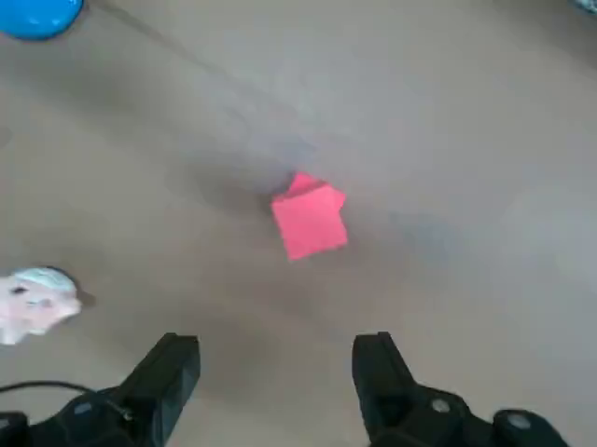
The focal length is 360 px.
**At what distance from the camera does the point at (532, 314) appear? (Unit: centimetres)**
51.0 centimetres.

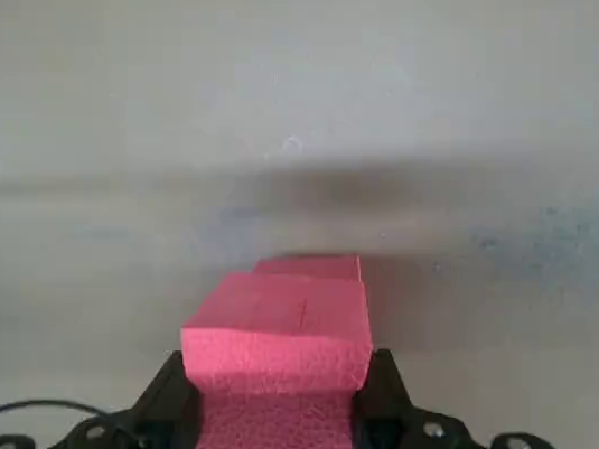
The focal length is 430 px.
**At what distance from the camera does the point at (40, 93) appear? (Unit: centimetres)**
26.3 centimetres.

